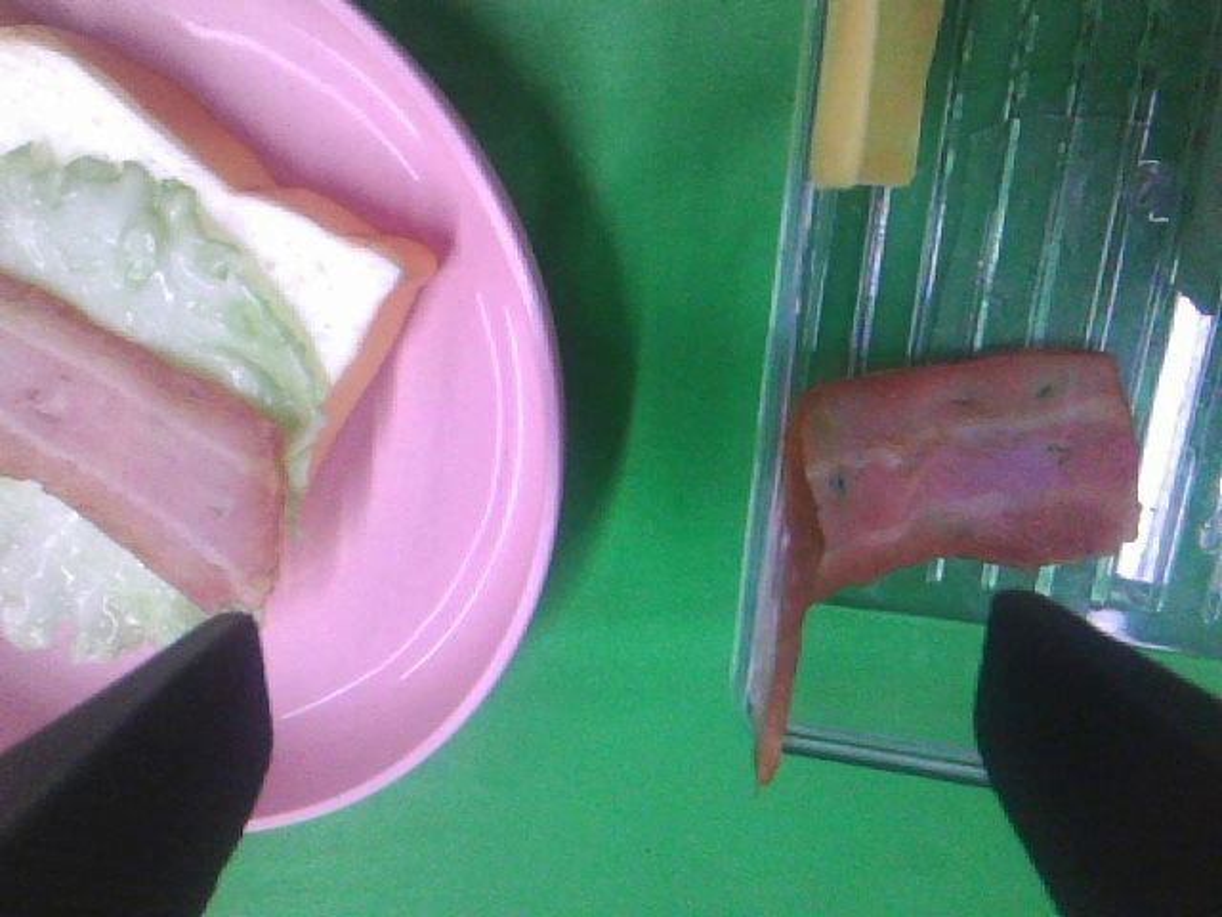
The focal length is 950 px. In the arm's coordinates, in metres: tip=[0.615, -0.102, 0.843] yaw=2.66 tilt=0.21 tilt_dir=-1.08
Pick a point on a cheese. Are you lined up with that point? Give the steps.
Cheese: pixel (877, 86)
Where the gripper would land: (676, 468)
Gap right in the image: about 0.028 m
Gap up in the image: about 0.071 m
Image right, in the arm's axes = (cos(yaw), sin(yaw)) = (cos(2.66), sin(2.66)) = (-0.886, 0.463)
Image up, in the arm's axes = (-sin(yaw), cos(yaw)) = (-0.463, -0.886)
Move = gap right * image right + gap up * image up = 0.028 * (-0.886, 0.463) + 0.071 * (-0.463, -0.886) = (-0.058, -0.050) m
Target = tip + move = (0.615, -0.102) + (-0.058, -0.050) = (0.557, -0.152) m
Distance to move = sqrt((-0.058)^2 + (-0.050)^2) = 0.077 m
Lined up (within 0.02 m)? 0.077 >= 0.02, so no
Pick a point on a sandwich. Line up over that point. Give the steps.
Sandwich: pixel (155, 383)
Where the gripper would land: (676, 468)
Gap right in the image: about -0.103 m
Gap up in the image: about 0.020 m
Image right, in the arm's axes = (cos(yaw), sin(yaw)) = (cos(2.66), sin(2.66)) = (-0.886, 0.463)
Image up, in the arm's axes = (-sin(yaw), cos(yaw)) = (-0.463, -0.886)
Move = gap right * image right + gap up * image up = -0.103 * (-0.886, 0.463) + 0.020 * (-0.463, -0.886) = (0.082, -0.065) m
Target = tip + move = (0.615, -0.102) + (0.082, -0.065) = (0.697, -0.167) m
Distance to move = sqrt(0.082^2 + (-0.065)^2) = 0.105 m
Lined up already (within 0.02 m)? 0.105 >= 0.02, so no
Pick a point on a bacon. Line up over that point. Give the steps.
Bacon: pixel (965, 480)
Where the gripper would land: (676, 468)
Gap right in the image: about 0.059 m
Gap up in the image: about 0.002 m
Image right, in the arm's axes = (cos(yaw), sin(yaw)) = (cos(2.66), sin(2.66)) = (-0.886, 0.463)
Image up, in the arm's axes = (-sin(yaw), cos(yaw)) = (-0.463, -0.886)
Move = gap right * image right + gap up * image up = 0.059 * (-0.886, 0.463) + 0.002 * (-0.463, -0.886) = (-0.053, 0.026) m
Target = tip + move = (0.615, -0.102) + (-0.053, 0.026) = (0.562, -0.076) m
Distance to move = sqrt((-0.053)^2 + 0.026^2) = 0.059 m
Lined up already (within 0.02 m)? 0.059 >= 0.02, so no
